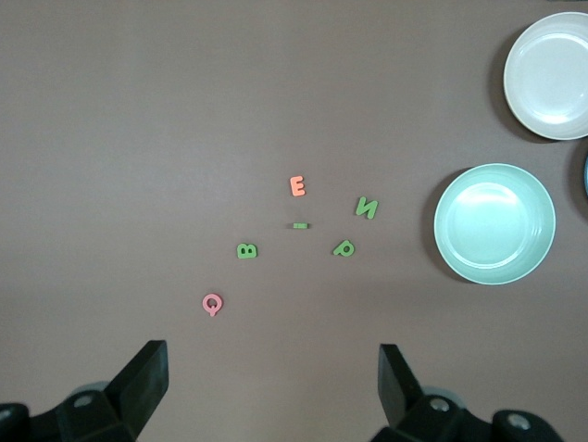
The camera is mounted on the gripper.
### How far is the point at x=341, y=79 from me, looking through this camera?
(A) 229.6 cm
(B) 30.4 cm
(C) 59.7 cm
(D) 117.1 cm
(C)

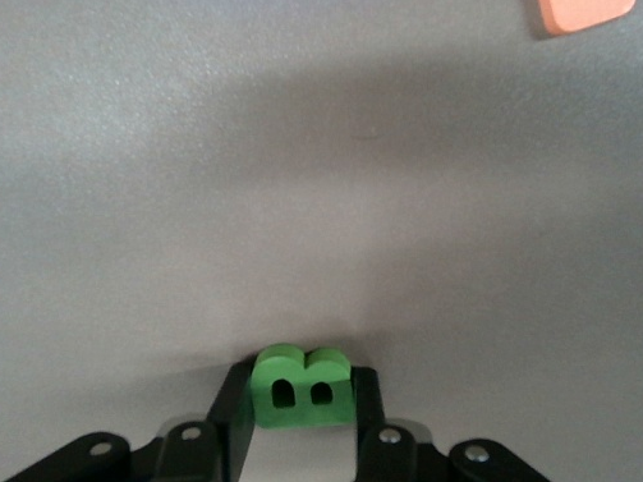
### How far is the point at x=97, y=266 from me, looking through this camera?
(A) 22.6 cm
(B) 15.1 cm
(B)

